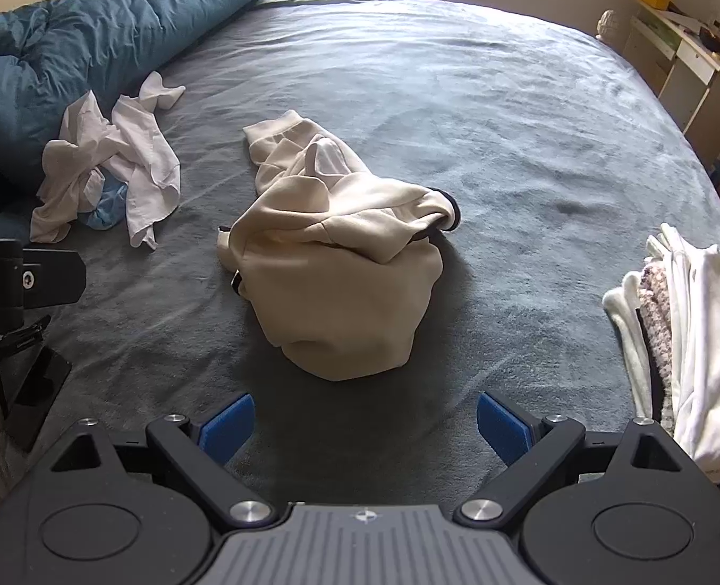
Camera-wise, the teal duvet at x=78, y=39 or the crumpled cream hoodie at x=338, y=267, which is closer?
the crumpled cream hoodie
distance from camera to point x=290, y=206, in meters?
0.415 m
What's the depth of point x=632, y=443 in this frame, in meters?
0.074 m
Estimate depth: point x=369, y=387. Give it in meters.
0.468 m
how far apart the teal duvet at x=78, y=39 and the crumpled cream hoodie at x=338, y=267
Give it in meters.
0.903 m
